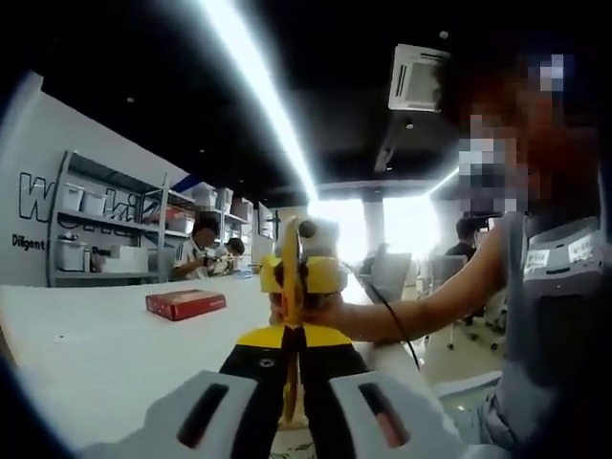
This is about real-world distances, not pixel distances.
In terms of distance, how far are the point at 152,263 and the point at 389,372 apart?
272.6 cm

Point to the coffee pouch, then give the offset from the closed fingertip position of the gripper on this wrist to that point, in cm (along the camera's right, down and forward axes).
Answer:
[290,258], offset (-0.5, -3.5, -0.3)

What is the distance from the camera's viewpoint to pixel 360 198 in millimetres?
5024

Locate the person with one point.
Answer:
(555, 316)

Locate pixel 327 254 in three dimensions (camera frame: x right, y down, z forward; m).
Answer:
(0.031, 0.027, 0.245)

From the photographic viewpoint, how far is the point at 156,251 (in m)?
2.123

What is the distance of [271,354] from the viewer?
0.253ft

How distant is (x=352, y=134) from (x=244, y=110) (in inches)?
66.77

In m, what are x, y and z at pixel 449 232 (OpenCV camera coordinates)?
(3.719, 0.008, 4.110)

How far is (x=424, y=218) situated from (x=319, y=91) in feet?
13.022

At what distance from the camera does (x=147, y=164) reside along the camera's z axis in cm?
242.9

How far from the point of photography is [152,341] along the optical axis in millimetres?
280

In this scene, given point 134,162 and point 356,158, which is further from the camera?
point 356,158

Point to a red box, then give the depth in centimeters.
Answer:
(185, 303), 48.5 centimeters

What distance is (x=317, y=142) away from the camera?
3212mm

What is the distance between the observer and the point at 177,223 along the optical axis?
272.1cm

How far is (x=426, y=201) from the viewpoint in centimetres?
446.8

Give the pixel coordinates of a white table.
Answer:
[105, 354]

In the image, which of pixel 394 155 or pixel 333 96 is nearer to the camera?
pixel 333 96

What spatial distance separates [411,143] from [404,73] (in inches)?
73.28

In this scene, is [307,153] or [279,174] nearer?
[307,153]
